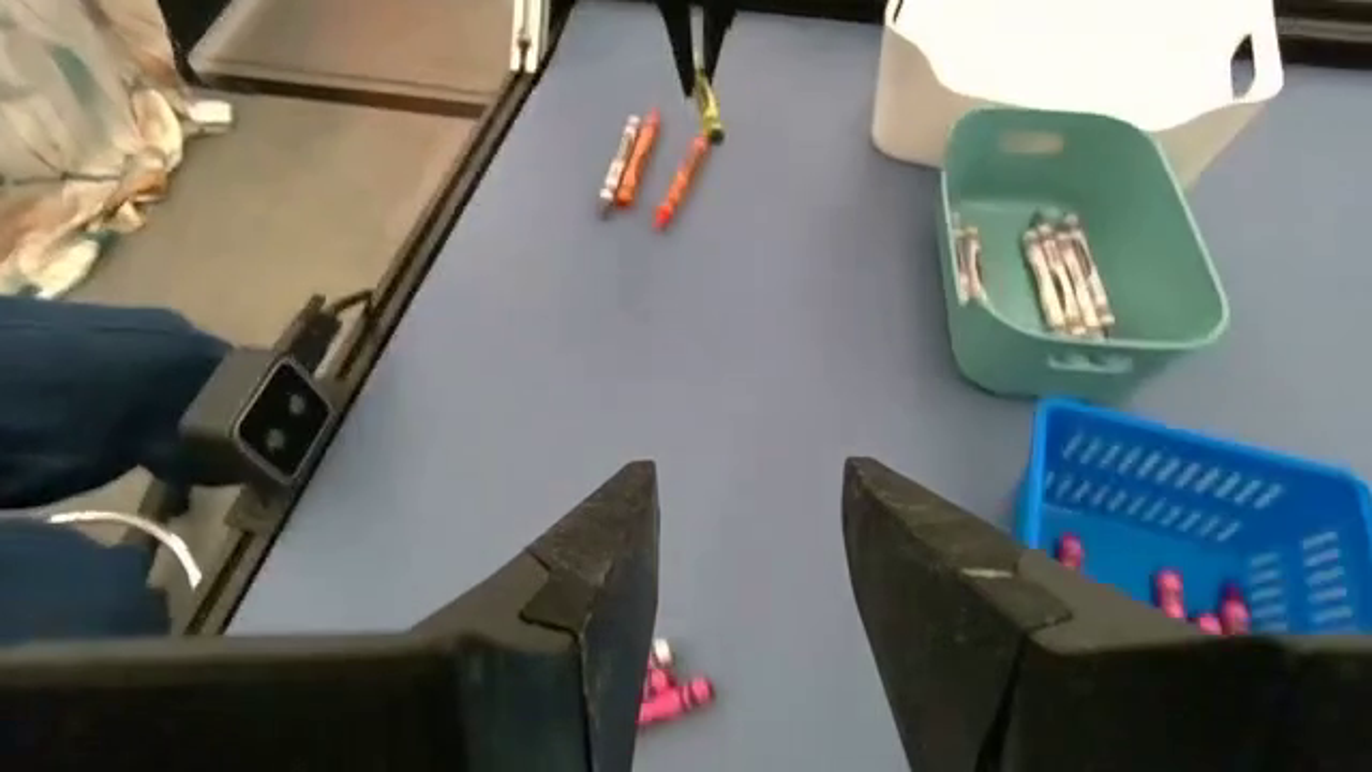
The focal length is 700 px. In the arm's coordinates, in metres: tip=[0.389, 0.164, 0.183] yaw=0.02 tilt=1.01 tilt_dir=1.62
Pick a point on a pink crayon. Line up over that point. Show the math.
Pink crayon: at (682, 698)
Going straight down, the gripper lands at: (731, 736)
Gap right in the image ≈ -0.018 m
Gap up in the image ≈ 0.011 m
Image right, in the arm's axes = (cos(yaw), sin(yaw)) = (cos(0.02), sin(0.02)) = (1.000, 0.020)
Image up, in the arm's axes = (-sin(yaw), cos(yaw)) = (-0.020, 1.000)
Move = gap right × image right + gap up × image up = -0.018 × (1.000, 0.020) + 0.011 × (-0.020, 1.000) = (-0.018, 0.011) m
Goal = tip + move = (0.389, 0.164) + (-0.018, 0.011) = (0.371, 0.175) m
Distance to move = √((-0.018)² + 0.011²) = 0.021 m
Lined up before moving (within 0.02 m)? 0.021 ≥ 0.02, so no
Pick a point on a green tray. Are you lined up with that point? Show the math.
Green tray: at (1032, 159)
Going straight down, the gripper lands at: (731, 736)
Gap right in the image ≈ 0.174 m
Gap up in the image ≈ 0.278 m
Image right, in the arm's axes = (cos(yaw), sin(yaw)) = (cos(0.02), sin(0.02)) = (1.000, 0.020)
Image up, in the arm's axes = (-sin(yaw), cos(yaw)) = (-0.020, 1.000)
Move = gap right × image right + gap up × image up = 0.174 × (1.000, 0.020) + 0.278 × (-0.020, 1.000) = (0.168, 0.281) m
Goal = tip + move = (0.389, 0.164) + (0.168, 0.281) = (0.557, 0.445) m
Distance to move = √(0.168² + 0.281²) = 0.327 m
Lined up (within 0.02 m)? 0.327 ≥ 0.02, so no
